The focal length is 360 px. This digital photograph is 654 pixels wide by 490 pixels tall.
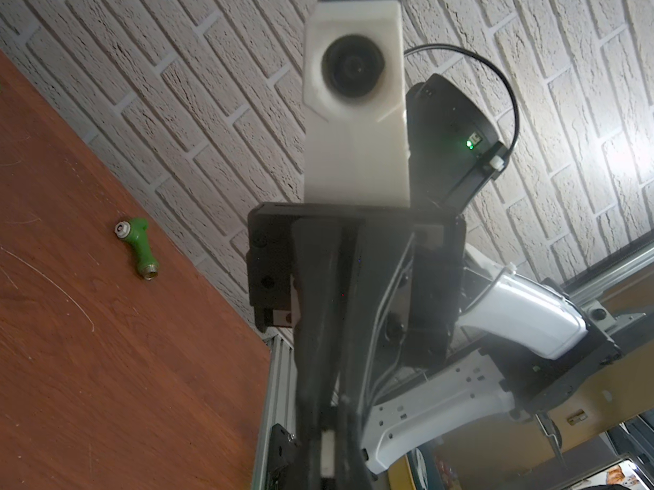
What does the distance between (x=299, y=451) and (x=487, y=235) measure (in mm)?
678

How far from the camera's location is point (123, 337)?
429mm

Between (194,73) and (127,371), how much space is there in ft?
1.380

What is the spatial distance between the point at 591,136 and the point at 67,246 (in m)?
0.804

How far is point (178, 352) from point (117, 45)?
443mm

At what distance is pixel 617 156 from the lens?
0.633 metres

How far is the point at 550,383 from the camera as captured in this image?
392 millimetres

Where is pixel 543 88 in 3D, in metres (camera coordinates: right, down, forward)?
(0.351, -0.237, 0.586)

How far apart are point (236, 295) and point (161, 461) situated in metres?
0.360

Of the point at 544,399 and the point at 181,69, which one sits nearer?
the point at 544,399

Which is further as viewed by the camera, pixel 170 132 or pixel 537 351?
pixel 170 132

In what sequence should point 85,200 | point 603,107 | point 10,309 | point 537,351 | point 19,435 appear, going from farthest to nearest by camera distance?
point 603,107 > point 85,200 > point 537,351 > point 10,309 > point 19,435

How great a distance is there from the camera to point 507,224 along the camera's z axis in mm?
674

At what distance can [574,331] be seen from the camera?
14.97 inches

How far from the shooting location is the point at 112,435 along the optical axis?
0.353 m

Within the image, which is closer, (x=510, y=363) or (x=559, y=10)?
(x=510, y=363)

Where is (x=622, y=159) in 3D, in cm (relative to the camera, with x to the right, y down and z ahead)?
(52.2, -14.1, 63.6)

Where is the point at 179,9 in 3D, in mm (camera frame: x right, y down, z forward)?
(-218, -327, 542)

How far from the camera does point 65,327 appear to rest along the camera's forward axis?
0.375m

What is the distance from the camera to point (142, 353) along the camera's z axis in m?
0.440

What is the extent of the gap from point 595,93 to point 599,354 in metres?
0.428

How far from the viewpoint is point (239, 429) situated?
1.671 feet

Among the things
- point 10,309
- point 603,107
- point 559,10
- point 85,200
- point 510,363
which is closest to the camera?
point 10,309
